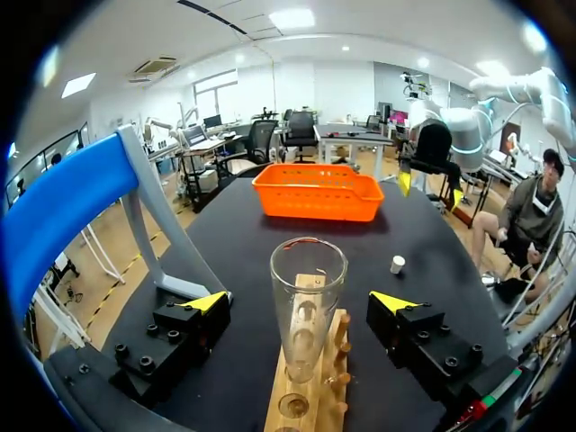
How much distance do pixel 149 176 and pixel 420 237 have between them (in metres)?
0.491

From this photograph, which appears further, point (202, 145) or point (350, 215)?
point (202, 145)

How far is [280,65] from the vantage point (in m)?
3.704

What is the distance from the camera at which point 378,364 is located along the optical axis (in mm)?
172

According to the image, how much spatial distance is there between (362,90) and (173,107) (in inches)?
209.25

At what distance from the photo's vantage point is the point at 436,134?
0.824ft

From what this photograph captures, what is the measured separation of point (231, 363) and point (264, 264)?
7.19 inches

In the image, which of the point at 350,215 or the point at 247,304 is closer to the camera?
the point at 247,304

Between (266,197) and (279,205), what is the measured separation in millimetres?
34

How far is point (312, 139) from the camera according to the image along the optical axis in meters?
2.817

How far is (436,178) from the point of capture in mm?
2817

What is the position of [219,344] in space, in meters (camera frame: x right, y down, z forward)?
(-0.105, 0.159, 0.204)

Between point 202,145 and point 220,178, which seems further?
point 220,178

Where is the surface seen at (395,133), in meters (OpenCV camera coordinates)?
(2.369, -2.217, 3.798)

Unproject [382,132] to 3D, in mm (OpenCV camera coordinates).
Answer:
(2128, -2331, 4071)

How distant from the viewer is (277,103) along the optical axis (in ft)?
14.304

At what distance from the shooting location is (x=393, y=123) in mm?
3825

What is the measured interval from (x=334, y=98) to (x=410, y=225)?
5000 mm

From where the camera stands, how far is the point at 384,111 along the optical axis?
3.830 m

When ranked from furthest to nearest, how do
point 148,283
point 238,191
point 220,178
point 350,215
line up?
point 220,178, point 238,191, point 350,215, point 148,283

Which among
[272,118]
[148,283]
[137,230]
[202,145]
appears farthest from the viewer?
[272,118]

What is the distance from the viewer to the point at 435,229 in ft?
1.280

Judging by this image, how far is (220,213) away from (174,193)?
292.8 cm
